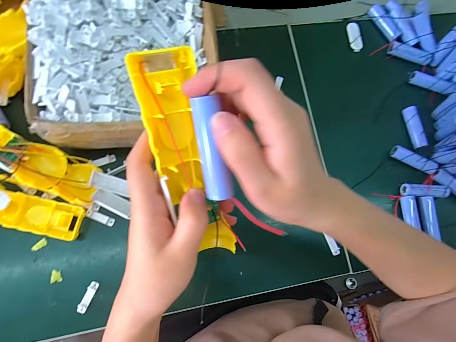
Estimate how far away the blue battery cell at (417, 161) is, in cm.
36.9
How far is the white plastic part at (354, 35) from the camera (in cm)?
43.0
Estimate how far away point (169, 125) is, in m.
0.17
